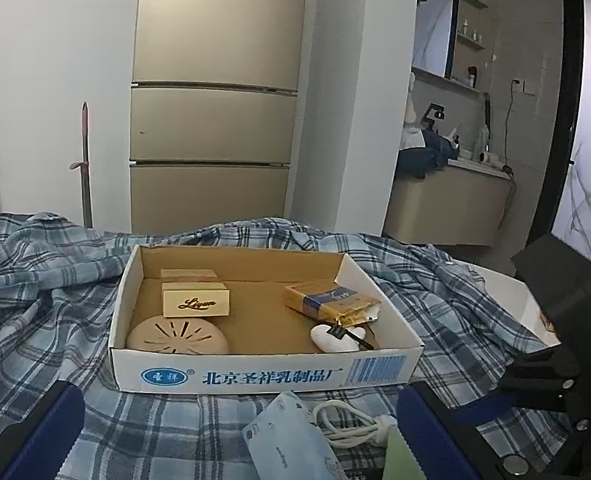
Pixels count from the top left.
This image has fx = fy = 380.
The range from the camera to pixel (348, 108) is 55.1 inches.
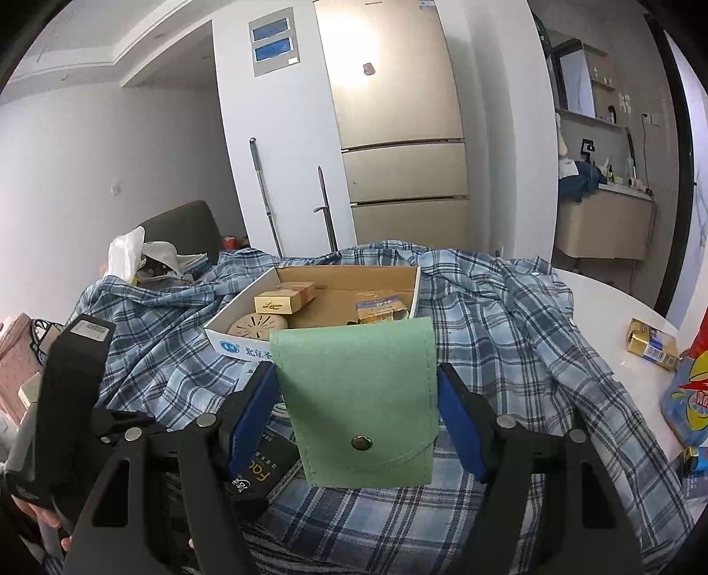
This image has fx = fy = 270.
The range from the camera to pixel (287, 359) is 4.4 inches.
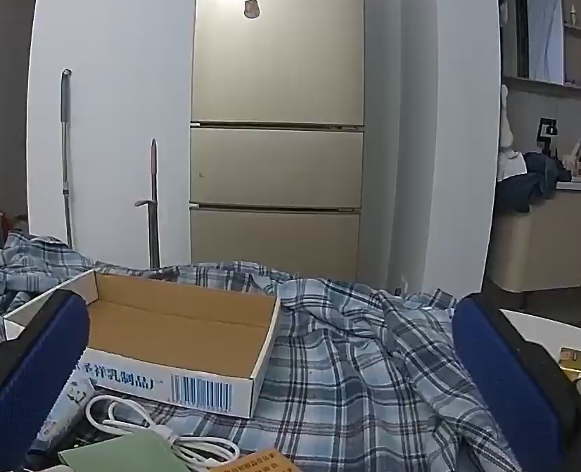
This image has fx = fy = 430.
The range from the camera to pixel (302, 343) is 18.6 inches.
